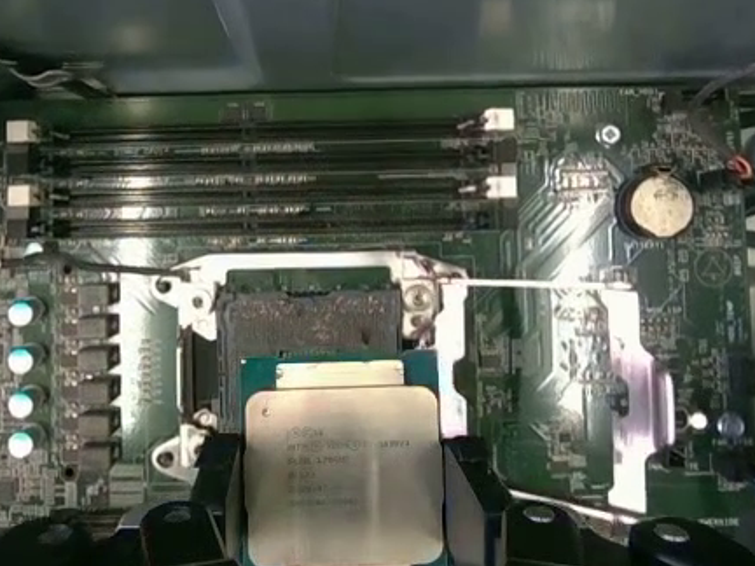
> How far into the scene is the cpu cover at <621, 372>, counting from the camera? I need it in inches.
7 inches
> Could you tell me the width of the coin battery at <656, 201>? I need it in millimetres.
24 millimetres
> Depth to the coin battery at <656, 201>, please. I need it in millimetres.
218 millimetres
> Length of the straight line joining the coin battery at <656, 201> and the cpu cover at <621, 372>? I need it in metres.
0.07 metres
